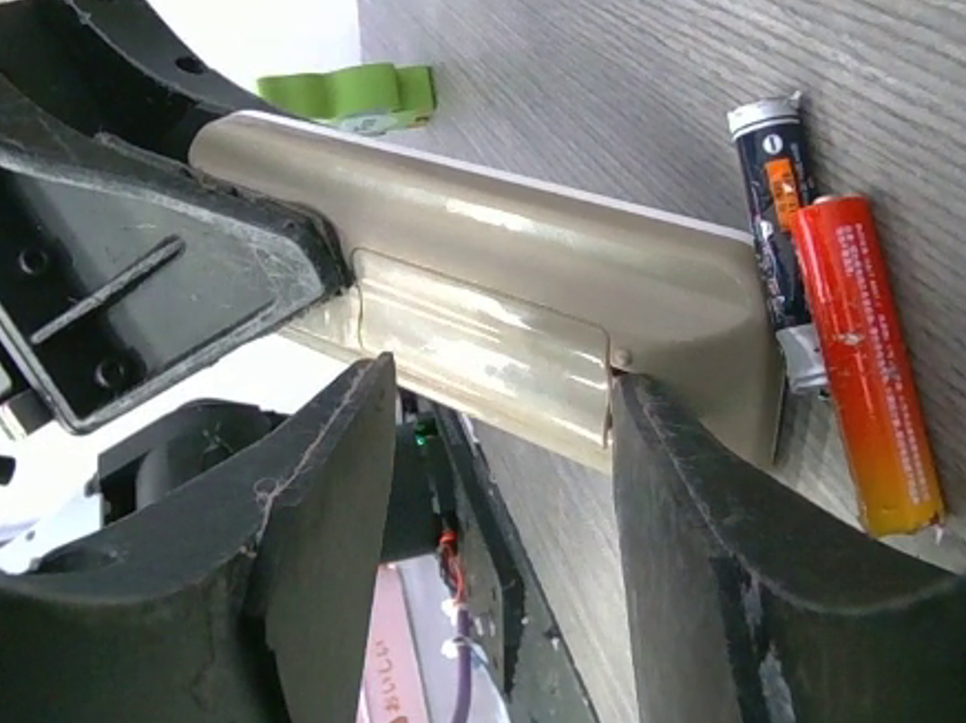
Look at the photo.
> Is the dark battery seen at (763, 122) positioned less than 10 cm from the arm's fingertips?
Yes.
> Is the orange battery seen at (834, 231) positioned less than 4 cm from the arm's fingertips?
No.
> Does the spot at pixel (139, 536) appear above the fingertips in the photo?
No.
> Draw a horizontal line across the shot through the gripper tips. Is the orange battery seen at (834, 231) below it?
No.
